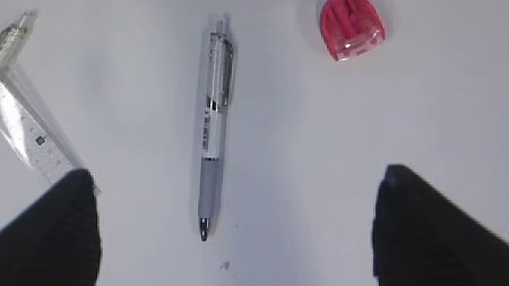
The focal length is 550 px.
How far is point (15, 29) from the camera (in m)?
0.396
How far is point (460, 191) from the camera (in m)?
0.354
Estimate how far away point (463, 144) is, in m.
0.353
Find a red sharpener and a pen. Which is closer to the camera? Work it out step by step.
Red sharpener: at (352, 26), depth ≈ 35.2 cm
Pen: at (10, 42), depth ≈ 39.5 cm
Compare the depths: 35.2 < 39.5
Answer: red sharpener
